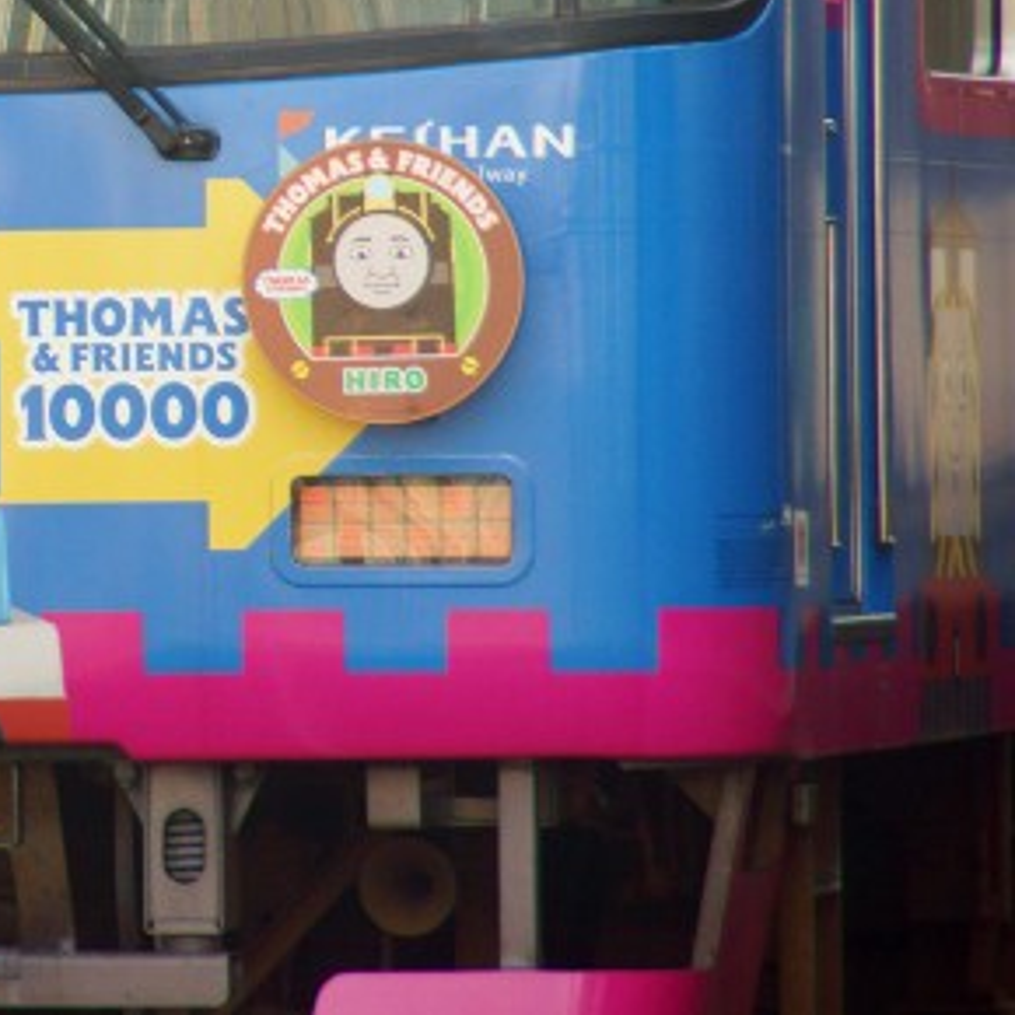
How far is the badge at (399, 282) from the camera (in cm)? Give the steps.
Edges: (381, 137), (381, 426)
Real span ≈ 40.4 cm
Span in pixels = 426 − 137 = 289 px
Focal length ≈ 18580 px
Depth = focal length × real span / span in pixels = 18580 × 40.4 / 289 = 2597.3 cm
